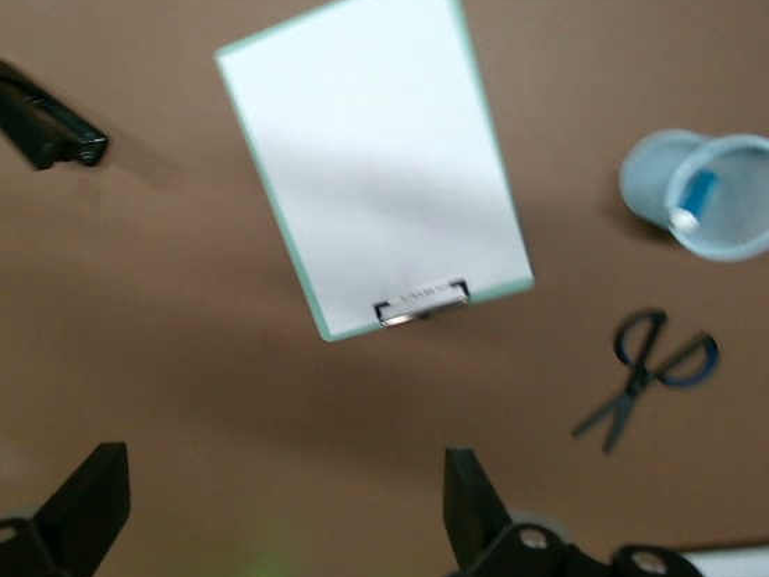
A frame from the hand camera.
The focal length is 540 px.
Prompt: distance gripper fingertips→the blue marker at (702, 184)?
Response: Distance is 17.6 inches.

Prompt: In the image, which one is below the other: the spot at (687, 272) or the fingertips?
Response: The fingertips appear below the spot at (687, 272) in the image.

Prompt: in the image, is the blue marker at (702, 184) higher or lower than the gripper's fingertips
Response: The blue marker at (702, 184) is higher in the image.

